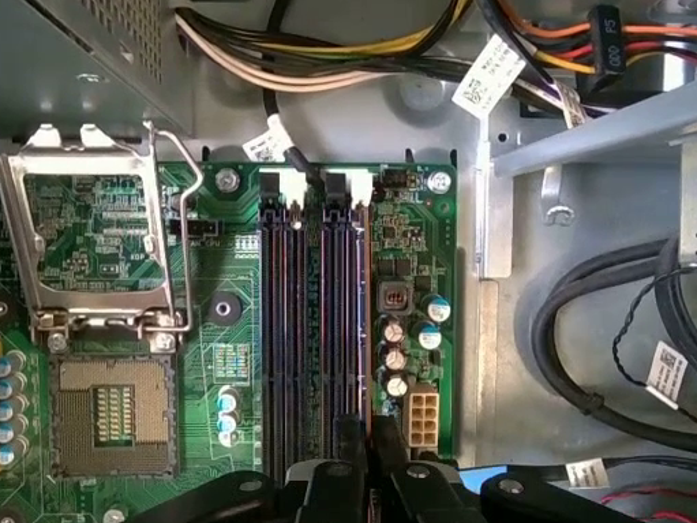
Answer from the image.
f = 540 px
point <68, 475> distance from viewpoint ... 18.0 cm.
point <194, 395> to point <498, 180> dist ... 13.0 cm.
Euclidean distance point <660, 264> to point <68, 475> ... 21.5 cm.
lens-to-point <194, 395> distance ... 18.4 cm.
